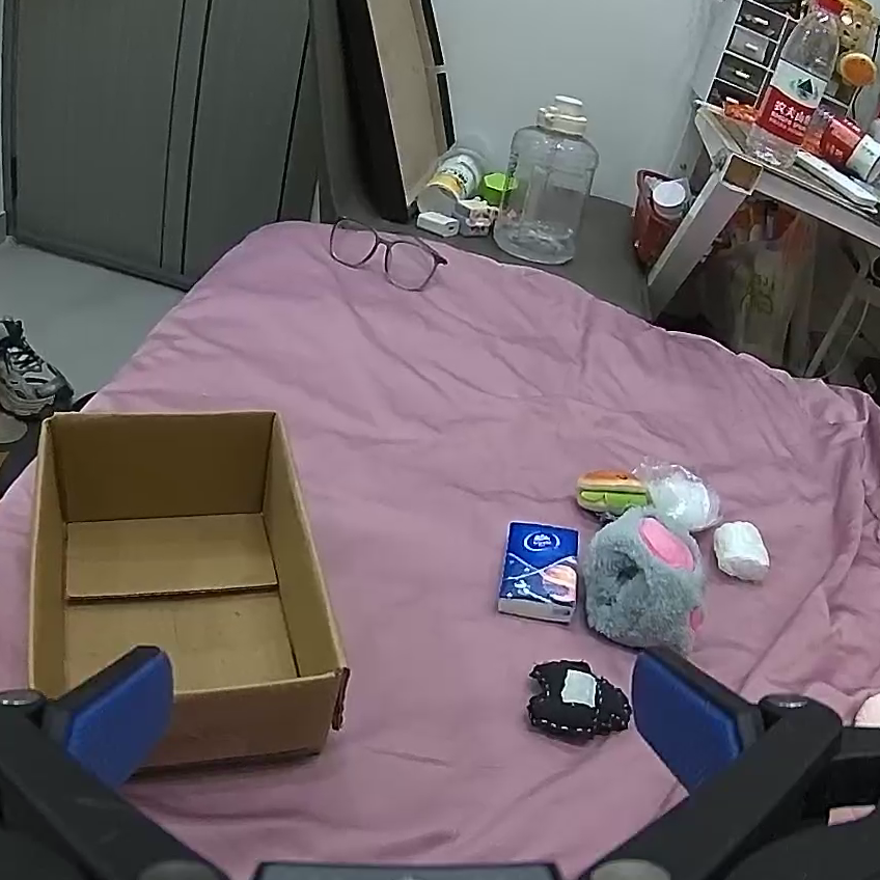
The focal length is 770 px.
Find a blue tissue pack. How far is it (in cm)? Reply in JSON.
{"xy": [543, 554], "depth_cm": 54.3}
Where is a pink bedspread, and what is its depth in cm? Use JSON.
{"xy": [450, 413], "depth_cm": 68.4}
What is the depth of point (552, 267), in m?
1.030
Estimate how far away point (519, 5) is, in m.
1.123
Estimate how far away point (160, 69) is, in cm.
133.9
